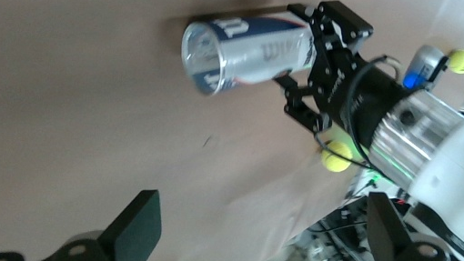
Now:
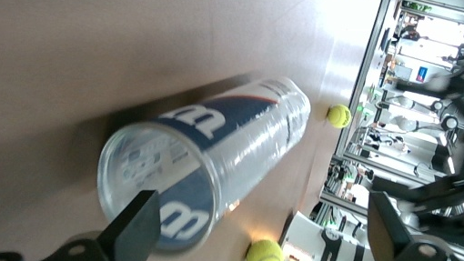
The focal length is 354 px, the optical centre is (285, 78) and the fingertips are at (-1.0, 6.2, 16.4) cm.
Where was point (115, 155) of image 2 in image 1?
[192, 39]
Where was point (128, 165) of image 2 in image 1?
[202, 47]
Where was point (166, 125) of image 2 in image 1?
[210, 25]
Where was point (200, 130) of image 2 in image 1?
[226, 32]
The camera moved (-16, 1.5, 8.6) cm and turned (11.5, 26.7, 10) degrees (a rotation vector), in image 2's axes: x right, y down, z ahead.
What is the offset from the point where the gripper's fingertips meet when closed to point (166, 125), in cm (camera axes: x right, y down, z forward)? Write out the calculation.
Match in image 1: (210, 25)
Lens distortion: small
Corrected for the turn = (210, 25) rotated by (-11.5, -26.7, -10) degrees = (-1, 128)
Shift in x = -1 - 166 = -167 px
Pixels from centre = -1 - 285 = -286 px
Depth = (focal length * move right - pixels from centre * move ahead) / shift = (354 * (-16) - (-286) * 8.6) / (-167) = (-5664 - (-2459.6)) / (-167) = -3204.4 / (-167) = 19.2 cm
Right of the camera = (x - centre x) * depth / focal length = (166 - 285) * 19.2 / 354 = -6.5 cm
Down from the camera = (y - centre y) * depth / focal length = (125 - 78) * 19.2 / 354 = 2.5 cm
Offset = (right, down, depth) - fingertips = (-6.5, 2.5, 19.2) - (-1.0, 6.2, 16.4) = (-5.5, -3.7, 2.8) cm
Between the fingers? no
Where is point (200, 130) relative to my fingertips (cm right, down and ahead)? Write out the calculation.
Match in image 1: (226, 32)
Lens distortion: small
Corrected for the turn = (226, 32) rotated by (-11.5, -26.7, -10) degrees = (25, 132)
Shift in x = 25 - 200 = -175 px
Pixels from centre = 25 - 285 = -260 px
Depth = (focal length * move right - pixels from centre * move ahead) / shift = (354 * (-16) - (-260) * 8.6) / (-175) = (-5664 - (-2236)) / (-175) = -3428 / (-175) = 19.6 cm
Right of the camera = (x - centre x) * depth / focal length = (200 - 285) * 19.6 / 354 = -4.7 cm
Down from the camera = (y - centre y) * depth / focal length = (130 - 78) * 19.6 / 354 = 2.9 cm
Offset = (right, down, depth) - fingertips = (-4.7, 2.9, 19.6) - (-1.0, 6.2, 16.4) = (-3.7, -3.3, 3.2) cm
Between the fingers? no
